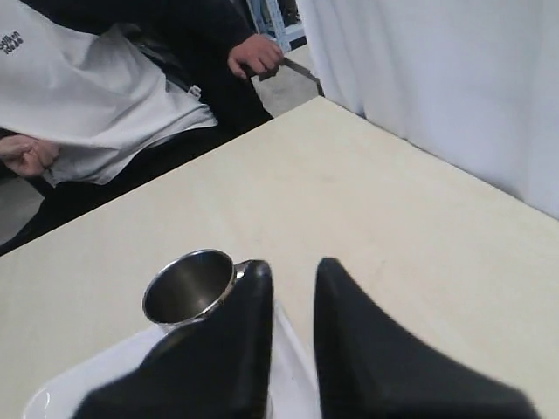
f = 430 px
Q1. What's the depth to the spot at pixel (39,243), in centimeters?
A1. 68.6cm.

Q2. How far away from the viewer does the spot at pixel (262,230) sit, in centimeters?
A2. 54.3cm.

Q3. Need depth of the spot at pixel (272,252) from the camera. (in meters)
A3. 0.505m.

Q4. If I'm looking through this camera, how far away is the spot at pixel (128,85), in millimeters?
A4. 936mm.

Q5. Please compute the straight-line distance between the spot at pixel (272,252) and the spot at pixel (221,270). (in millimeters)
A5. 110mm.

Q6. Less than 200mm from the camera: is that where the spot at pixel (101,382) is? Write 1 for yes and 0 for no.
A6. 0

